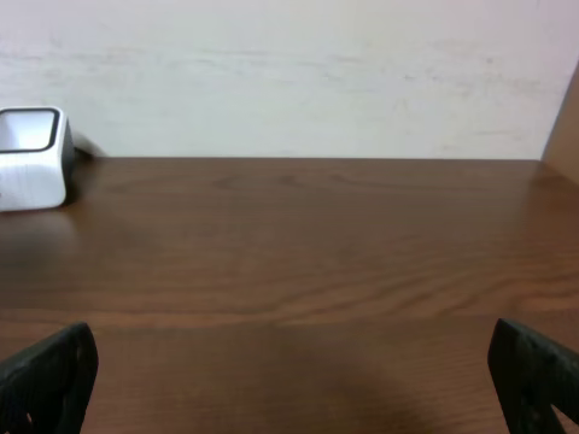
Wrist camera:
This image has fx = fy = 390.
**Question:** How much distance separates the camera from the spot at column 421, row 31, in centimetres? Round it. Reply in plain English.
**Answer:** Maybe 54 centimeters.

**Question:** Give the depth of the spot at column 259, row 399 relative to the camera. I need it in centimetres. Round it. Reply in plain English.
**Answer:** Looks like 26 centimeters.

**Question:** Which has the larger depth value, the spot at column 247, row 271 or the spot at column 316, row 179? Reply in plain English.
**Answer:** Looks like the spot at column 316, row 179.

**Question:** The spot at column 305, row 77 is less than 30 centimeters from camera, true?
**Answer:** No.

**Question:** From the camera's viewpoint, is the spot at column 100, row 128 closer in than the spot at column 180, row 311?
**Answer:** No.

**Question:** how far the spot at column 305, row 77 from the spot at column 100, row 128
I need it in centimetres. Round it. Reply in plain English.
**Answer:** About 30 centimeters, straight-line.

